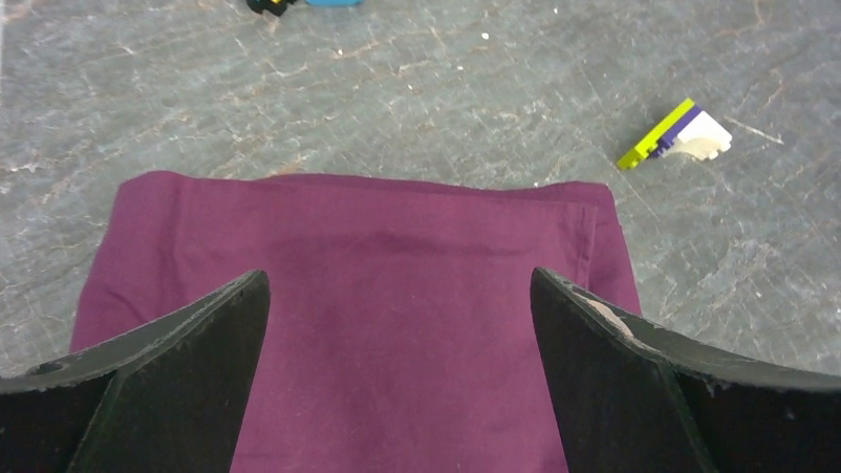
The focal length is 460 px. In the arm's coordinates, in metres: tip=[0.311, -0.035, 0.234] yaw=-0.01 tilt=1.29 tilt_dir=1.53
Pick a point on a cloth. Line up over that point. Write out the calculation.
Cloth: pixel (401, 386)
Going straight down, the gripper lands at: (375, 348)
Error right in the picture ≈ 0.017 m
Error up in the picture ≈ -0.024 m
Picture right, in the arm's axes = (cos(yaw), sin(yaw)) = (cos(-0.01), sin(-0.01)) = (1.000, -0.010)
Picture up, in the arm's axes = (-sin(yaw), cos(yaw)) = (0.010, 1.000)
Move = error right × picture right + error up × picture up = 0.017 × (1.000, -0.010) + (-0.024) × (0.010, 1.000) = (0.017, -0.024) m
Goal = tip + move = (0.311, -0.035) + (0.017, -0.024) = (0.328, -0.059) m
Distance to move = √(0.017² + (-0.024)²) = 0.029 m
Lined up before moving (within 0.02 m)? 0.029 ≥ 0.02, so no
